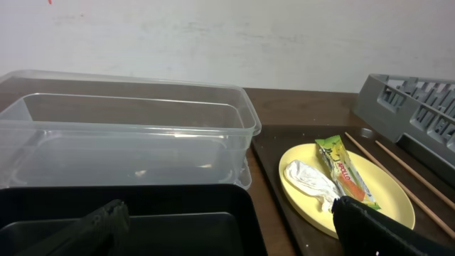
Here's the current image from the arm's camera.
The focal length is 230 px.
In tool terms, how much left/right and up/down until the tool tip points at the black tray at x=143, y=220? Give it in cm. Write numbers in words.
ten centimetres left / fourteen centimetres down

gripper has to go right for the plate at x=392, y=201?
yes

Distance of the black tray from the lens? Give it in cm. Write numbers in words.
twenty-six centimetres

